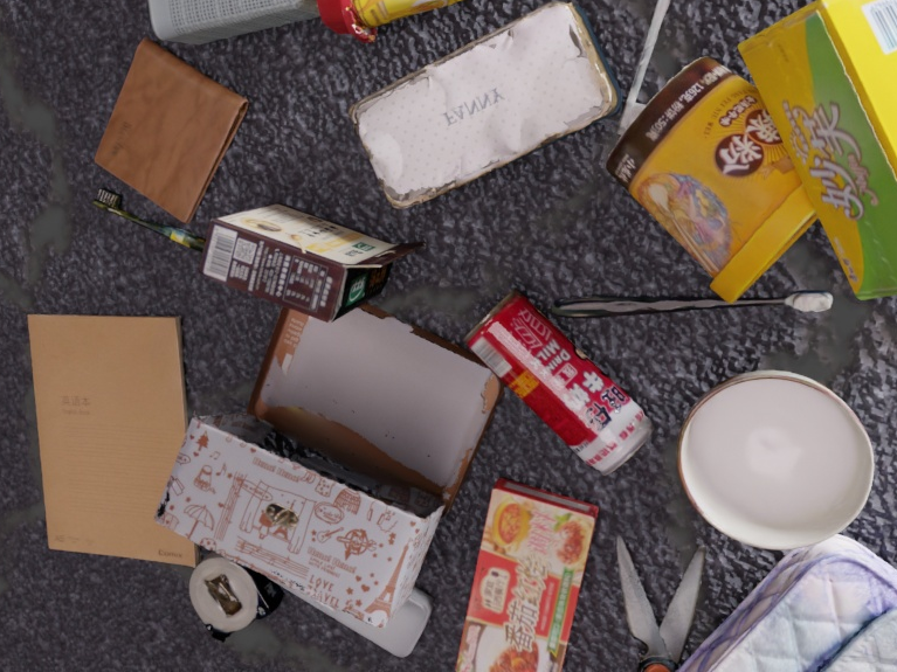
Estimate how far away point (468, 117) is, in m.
0.702
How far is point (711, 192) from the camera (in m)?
0.602
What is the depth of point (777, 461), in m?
0.662
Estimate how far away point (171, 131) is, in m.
0.834
